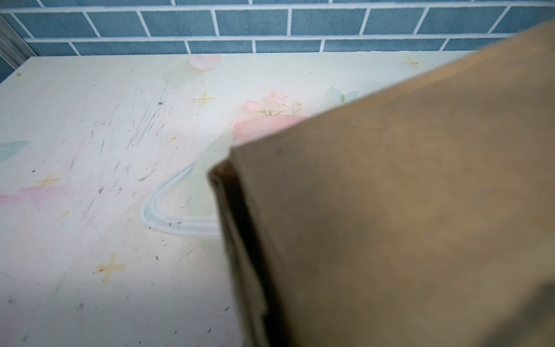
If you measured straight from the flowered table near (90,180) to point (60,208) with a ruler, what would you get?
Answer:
Just about 1.4 inches.
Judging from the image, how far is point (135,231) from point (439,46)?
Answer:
That's roughly 21.6 inches.
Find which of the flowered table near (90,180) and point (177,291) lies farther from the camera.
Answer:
It would be the flowered table near (90,180).
